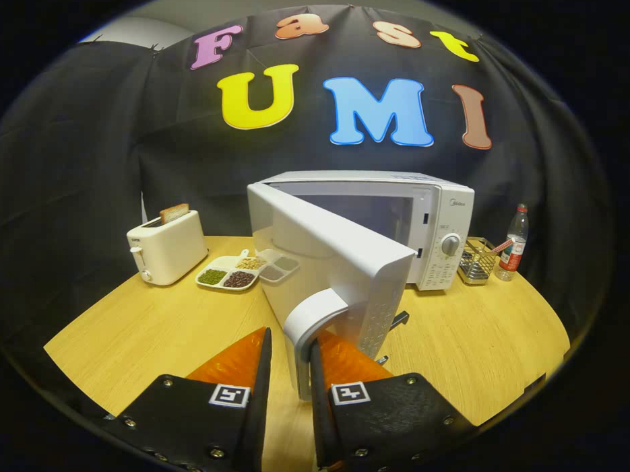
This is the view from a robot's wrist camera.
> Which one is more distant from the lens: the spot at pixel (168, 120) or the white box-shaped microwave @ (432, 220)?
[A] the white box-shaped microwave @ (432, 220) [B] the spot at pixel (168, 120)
B
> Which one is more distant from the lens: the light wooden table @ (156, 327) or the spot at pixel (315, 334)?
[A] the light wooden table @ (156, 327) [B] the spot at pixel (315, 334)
A
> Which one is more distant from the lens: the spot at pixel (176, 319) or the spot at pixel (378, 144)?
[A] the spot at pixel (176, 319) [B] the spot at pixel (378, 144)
B
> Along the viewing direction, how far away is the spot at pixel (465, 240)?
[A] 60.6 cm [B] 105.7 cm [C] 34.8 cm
C
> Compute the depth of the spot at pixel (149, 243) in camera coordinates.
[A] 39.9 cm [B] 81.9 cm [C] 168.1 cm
A
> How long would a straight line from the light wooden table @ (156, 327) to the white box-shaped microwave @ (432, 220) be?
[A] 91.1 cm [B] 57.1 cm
B
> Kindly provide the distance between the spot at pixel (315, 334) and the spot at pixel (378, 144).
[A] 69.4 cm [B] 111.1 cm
A
